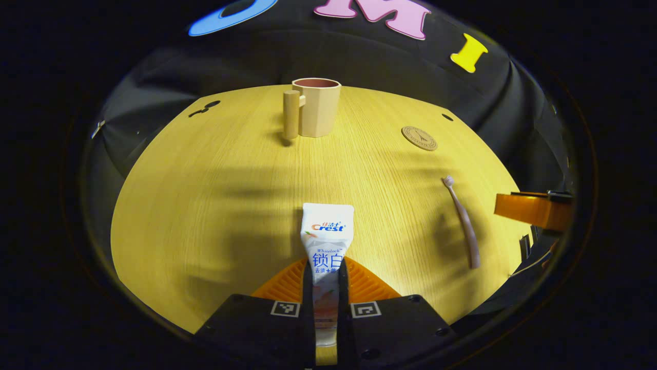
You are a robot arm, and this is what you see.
Q1. Do you think the white toothpaste tube seen at [326, 242] or the wooden desktop seen at [205, 195] is closer to the camera?
A1. The white toothpaste tube

Q2. Compared with the coaster seen at [419, 137], is the toothbrush seen at [463, 220] closer to the camera?
A2. Yes

Q3. Give me the depth of the beige cup seen at [315, 106]. A rough figure will do.
A3. 0.21 m

